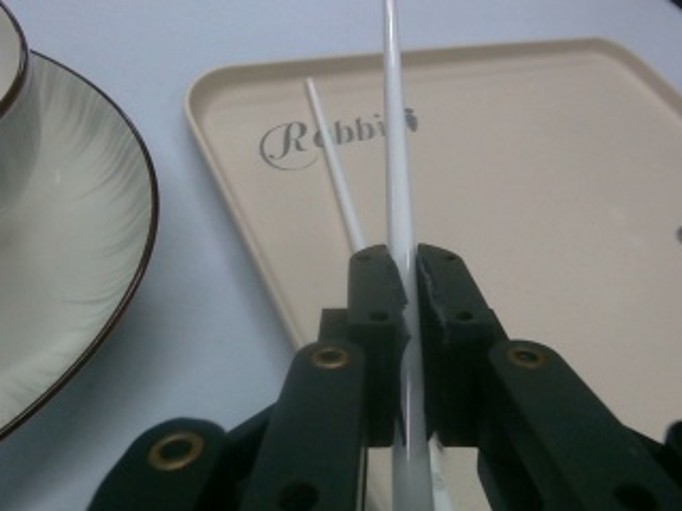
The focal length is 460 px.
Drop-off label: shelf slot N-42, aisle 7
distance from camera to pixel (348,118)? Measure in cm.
25.7
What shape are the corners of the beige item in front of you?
Rounded
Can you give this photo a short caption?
A dark gripper holds a thin white stick above a beige tray, beside dark-rimmed dishware.
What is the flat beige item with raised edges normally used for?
Carrying or serving food and drinks
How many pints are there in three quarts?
6 pints
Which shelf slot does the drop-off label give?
N-42
